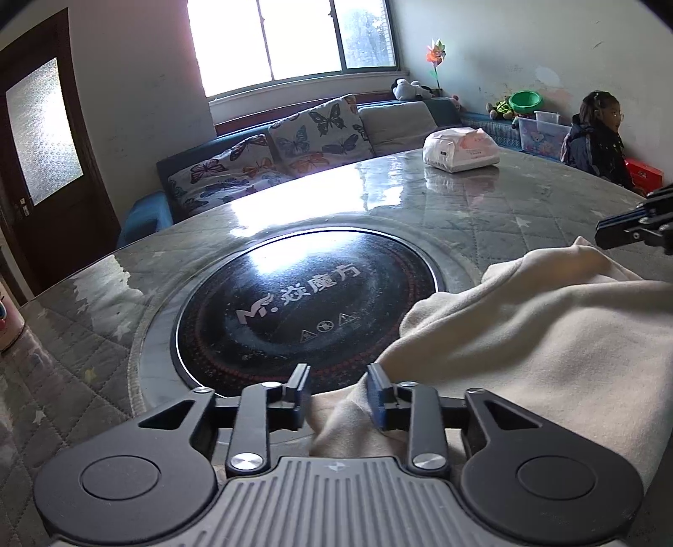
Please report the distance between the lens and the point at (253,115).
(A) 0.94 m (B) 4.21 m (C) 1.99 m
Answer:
C
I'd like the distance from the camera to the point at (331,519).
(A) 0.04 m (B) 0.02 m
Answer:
A
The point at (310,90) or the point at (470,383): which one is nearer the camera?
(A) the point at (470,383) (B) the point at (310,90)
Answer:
A
